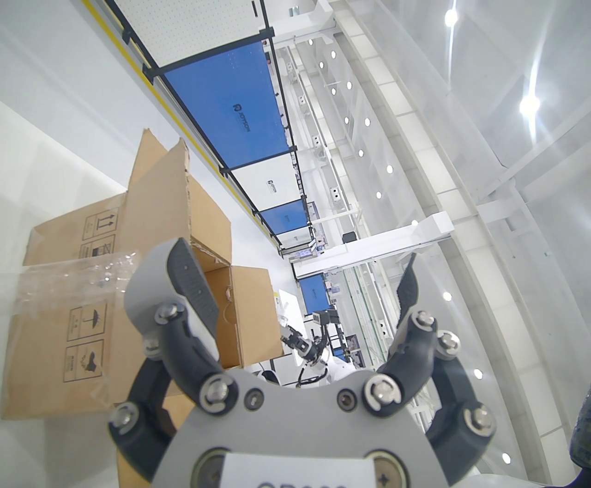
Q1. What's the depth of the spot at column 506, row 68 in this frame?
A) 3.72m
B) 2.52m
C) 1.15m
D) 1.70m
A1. A

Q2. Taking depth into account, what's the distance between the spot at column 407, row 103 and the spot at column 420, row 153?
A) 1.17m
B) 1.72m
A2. B

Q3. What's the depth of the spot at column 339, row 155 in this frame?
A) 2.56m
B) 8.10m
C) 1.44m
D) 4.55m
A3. B

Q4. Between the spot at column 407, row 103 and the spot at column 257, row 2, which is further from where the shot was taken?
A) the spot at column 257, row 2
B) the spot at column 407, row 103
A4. B

